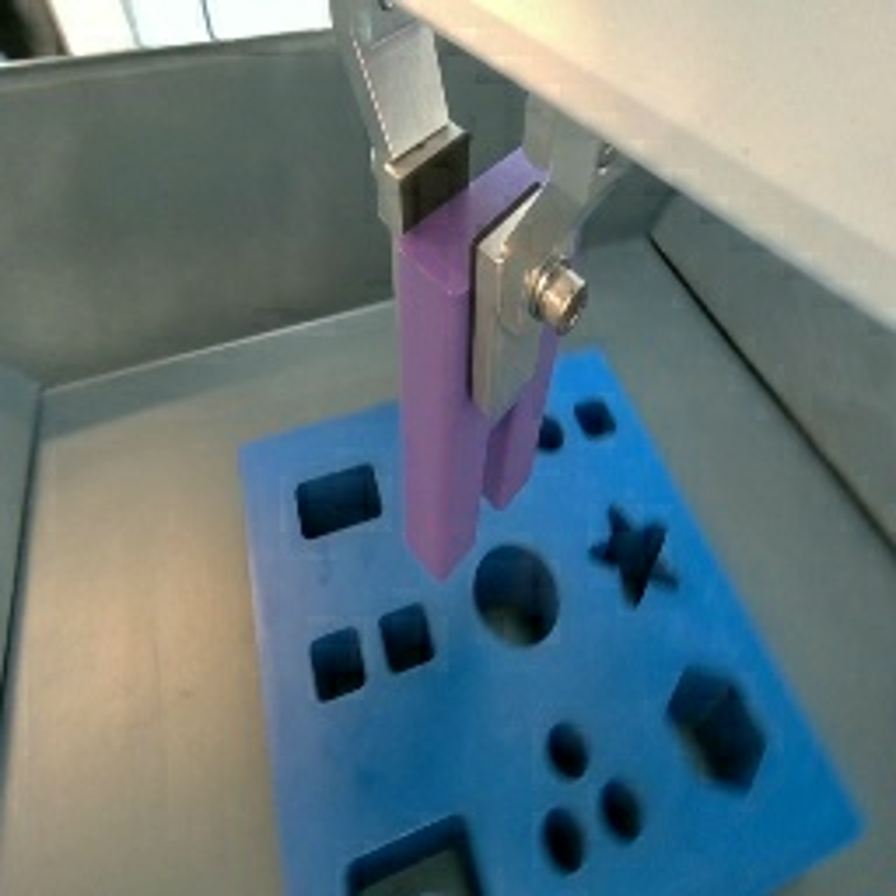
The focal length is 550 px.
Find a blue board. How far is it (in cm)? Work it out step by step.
Position in the image: (586, 701)
Edge pixels: (264, 669), (748, 616)
Span in pixels = √((748 − 264)² + (669 − 616)²) = 487 px
True span ≈ 23.0 cm
Distance from the camera = focal length × true span ÷ span in pixels = 550 × 23.0 ÷ 487 = 26.0 cm
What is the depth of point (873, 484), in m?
0.36
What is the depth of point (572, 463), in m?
0.31
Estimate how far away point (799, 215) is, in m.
0.06
